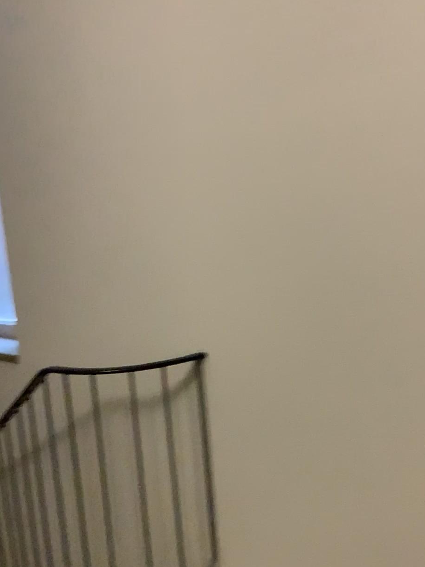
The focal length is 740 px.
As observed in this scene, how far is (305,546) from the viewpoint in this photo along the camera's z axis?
2.44m

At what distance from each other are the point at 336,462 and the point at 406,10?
1323 millimetres

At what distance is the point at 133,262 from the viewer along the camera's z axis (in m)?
2.89

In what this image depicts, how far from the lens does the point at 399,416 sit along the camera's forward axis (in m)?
2.11

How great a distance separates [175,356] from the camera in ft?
9.08

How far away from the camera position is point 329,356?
89.2 inches

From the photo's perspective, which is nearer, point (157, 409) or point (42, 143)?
point (157, 409)

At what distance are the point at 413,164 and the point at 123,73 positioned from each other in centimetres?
127

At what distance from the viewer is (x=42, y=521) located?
358cm

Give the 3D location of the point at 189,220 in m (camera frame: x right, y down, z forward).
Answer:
(-0.08, -0.22, 2.63)

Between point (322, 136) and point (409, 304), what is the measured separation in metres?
0.55

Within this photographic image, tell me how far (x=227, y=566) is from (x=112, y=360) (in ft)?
3.09

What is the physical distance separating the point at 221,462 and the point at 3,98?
6.27ft

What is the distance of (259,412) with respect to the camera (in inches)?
99.0

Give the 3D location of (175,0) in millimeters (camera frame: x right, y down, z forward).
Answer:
(-123, -946, 2528)

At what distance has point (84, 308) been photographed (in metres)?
3.17

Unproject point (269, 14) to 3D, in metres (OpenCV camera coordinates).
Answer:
(0.17, -0.80, 2.24)

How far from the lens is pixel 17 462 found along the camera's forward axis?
11.9ft

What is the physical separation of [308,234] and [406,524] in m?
0.91
